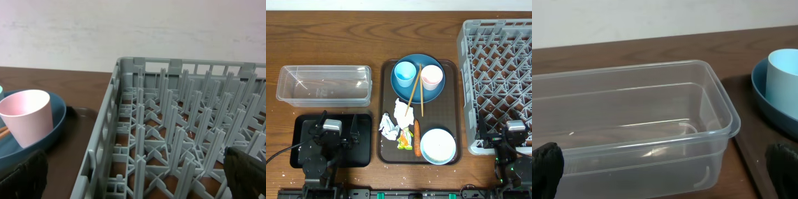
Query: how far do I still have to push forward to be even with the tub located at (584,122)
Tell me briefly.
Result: That'd be 19.2 cm.
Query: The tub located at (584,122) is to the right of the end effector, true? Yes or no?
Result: no
